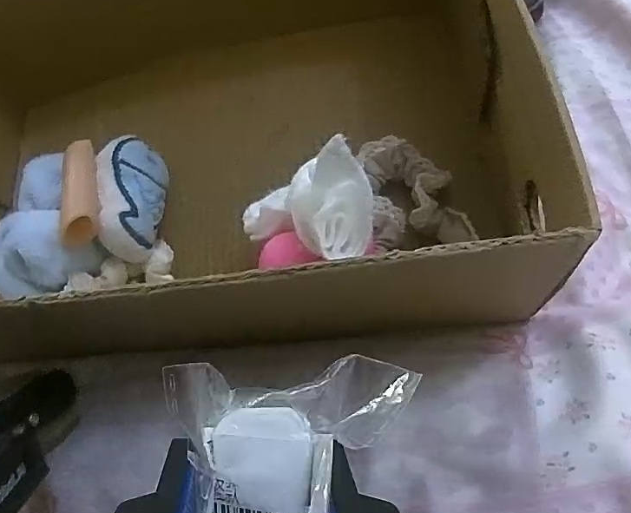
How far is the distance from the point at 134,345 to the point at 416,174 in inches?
5.44

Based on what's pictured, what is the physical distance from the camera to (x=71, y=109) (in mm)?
303

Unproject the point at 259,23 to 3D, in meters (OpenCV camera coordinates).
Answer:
(-0.028, -0.130, 0.277)

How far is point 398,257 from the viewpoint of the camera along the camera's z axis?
12.5 cm

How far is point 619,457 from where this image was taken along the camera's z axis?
146 mm

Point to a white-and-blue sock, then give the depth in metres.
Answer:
(136, 206), 0.221 metres

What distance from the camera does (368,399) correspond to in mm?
128

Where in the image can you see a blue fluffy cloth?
(37, 240)

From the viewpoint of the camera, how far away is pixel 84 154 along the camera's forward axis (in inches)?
8.85

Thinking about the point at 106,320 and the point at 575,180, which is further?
the point at 106,320

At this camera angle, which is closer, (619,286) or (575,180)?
(575,180)

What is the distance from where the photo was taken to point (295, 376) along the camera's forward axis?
0.196m

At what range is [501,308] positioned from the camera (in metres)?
0.175

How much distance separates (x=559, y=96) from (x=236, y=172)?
0.537 ft

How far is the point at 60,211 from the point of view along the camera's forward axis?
219mm

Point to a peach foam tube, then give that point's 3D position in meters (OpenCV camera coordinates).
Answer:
[79,194], at (-0.099, -0.028, 0.210)

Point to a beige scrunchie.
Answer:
[415, 194]

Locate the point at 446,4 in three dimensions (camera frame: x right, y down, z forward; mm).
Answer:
(71, -134, 255)

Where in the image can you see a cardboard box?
[228,318]

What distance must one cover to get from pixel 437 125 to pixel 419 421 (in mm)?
139

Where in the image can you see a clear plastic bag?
[263, 484]

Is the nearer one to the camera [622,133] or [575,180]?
[575,180]

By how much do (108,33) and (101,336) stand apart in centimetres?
18.1
